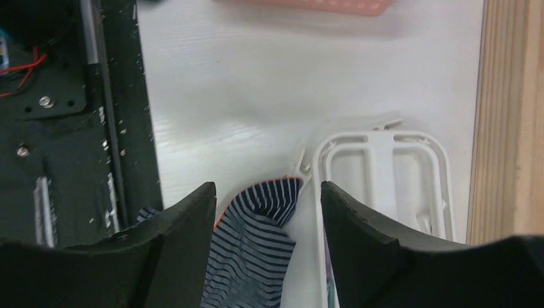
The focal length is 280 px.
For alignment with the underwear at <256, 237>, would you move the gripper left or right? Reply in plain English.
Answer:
The side of the gripper that the underwear at <256, 237> is on is the left.
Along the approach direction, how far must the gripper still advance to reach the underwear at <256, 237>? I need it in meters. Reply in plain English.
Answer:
The forward distance from the fingertips along the gripper's pointing direction to the underwear at <256, 237> is 0.016m.
